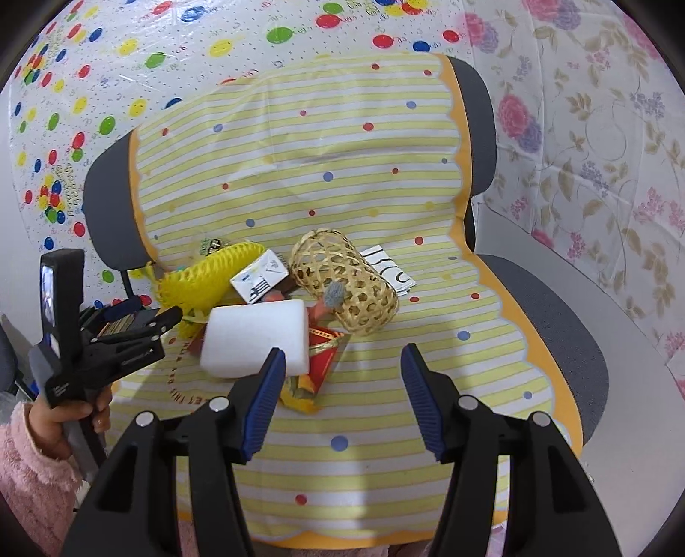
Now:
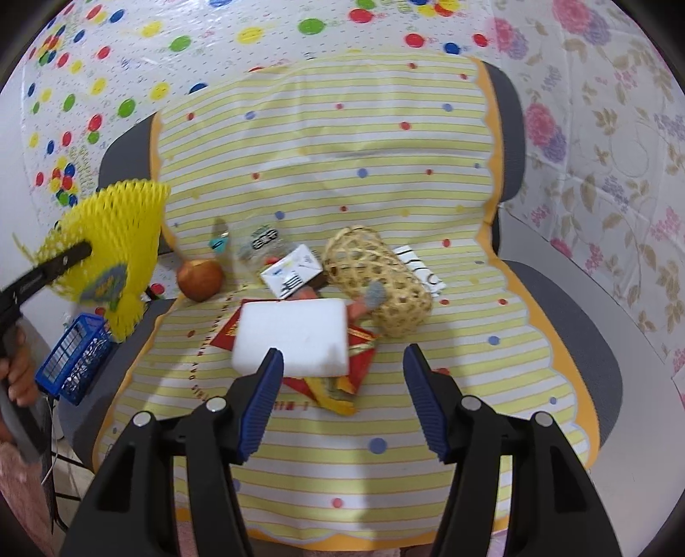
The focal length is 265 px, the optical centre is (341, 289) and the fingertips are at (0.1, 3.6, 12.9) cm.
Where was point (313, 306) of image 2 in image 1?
[275, 308]
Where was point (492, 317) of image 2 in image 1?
[463, 312]
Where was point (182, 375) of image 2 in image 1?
[162, 379]
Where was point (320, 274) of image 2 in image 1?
[287, 277]
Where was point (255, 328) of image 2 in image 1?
[223, 332]
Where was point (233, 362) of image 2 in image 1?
[202, 365]
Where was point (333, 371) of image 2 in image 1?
[295, 370]
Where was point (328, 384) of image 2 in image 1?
[291, 383]
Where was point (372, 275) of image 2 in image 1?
[334, 276]
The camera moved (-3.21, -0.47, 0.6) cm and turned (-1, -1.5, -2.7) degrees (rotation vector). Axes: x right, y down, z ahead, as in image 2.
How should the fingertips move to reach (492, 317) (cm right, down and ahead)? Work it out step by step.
Same point in image 1: (463, 312)
Lens distortion: too large to triangulate
Depth by eye ≈ 28.8 cm
Right of the camera ≈ 18.6 cm
Down from the camera ≈ 3.4 cm
Offset = (right, down, depth) - fingertips = (18.6, 3.4, 28.8) - (0.1, 3.6, 12.9) = (18.5, -0.2, 15.9) cm
Between the fingers? no
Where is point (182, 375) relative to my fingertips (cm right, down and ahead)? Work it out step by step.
Same point in image 1: (162, 379)
Lens distortion: too large to triangulate
Depth by eye ≈ 27.1 cm
Right of the camera ≈ -19.7 cm
Down from the camera ≈ 10.6 cm
Offset = (right, down, depth) - fingertips = (-19.7, 10.6, 27.1) - (0.1, 3.6, 12.9) = (-19.8, 7.0, 14.2) cm
Between the fingers? no
